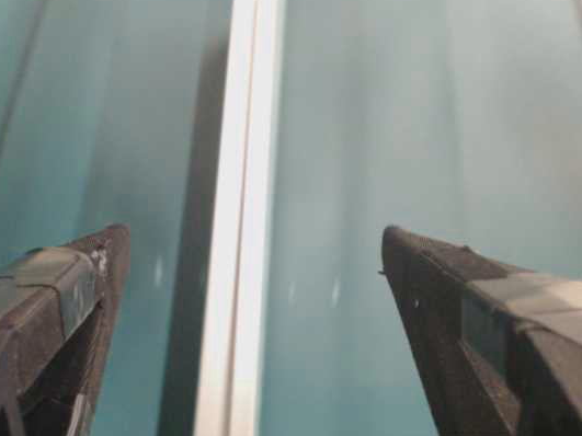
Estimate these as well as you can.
**Question:** How far does point (234,306) lie from the point of view of this shot (centimetres)? Round it.
**Answer:** 43

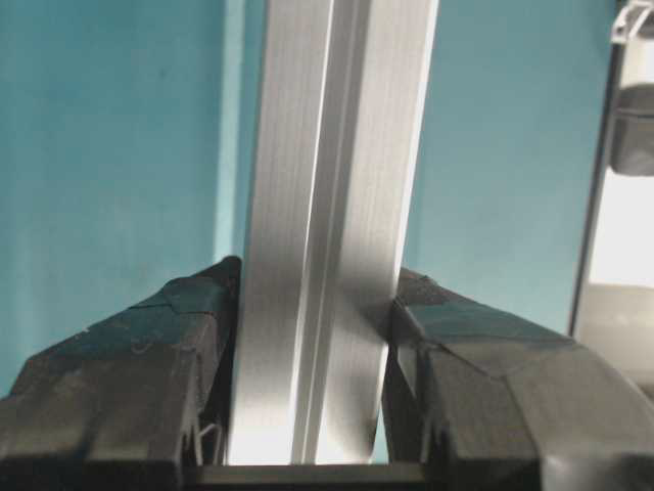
**Question:** How far does point (125,243) lie from the point of view of this shot (centimetres)? Round it.
**Answer:** 50

